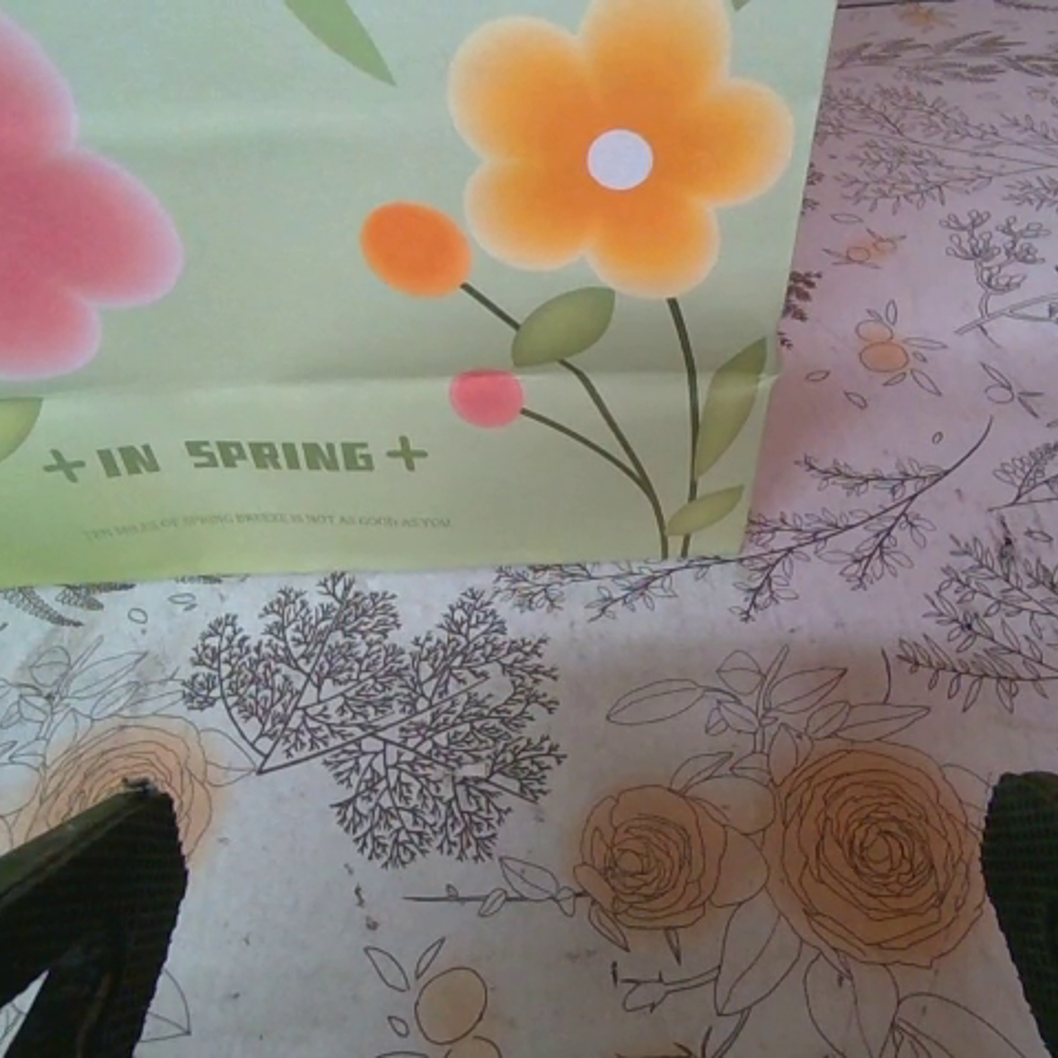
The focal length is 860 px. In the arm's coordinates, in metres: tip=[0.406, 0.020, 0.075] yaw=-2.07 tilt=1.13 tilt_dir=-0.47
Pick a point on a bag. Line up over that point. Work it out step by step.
Bag: at (247, 285)
Spot straight below the gripper: (604, 954)
Gap right in the picture ≈ -0.053 m
Gap up in the picture ≈ 0.082 m
Picture right, in the arm's axes = (cos(yaw), sin(yaw)) = (cos(-2.07), sin(-2.07)) = (-0.479, -0.878)
Picture up, in the arm's axes = (-sin(yaw), cos(yaw)) = (0.878, -0.479)
Move = gap right · picture right + gap up · picture up = -0.053 · (-0.479, -0.878) + 0.082 · (0.878, -0.479) = (0.097, 0.007) m
New position = tip + move = (0.406, 0.020) + (0.097, 0.007) = (0.503, 0.027) m
Distance to move = √(0.097² + 0.007²) = 0.097 m
Lined up before moving (within 0.02 m)? 0.097 ≥ 0.02, so no
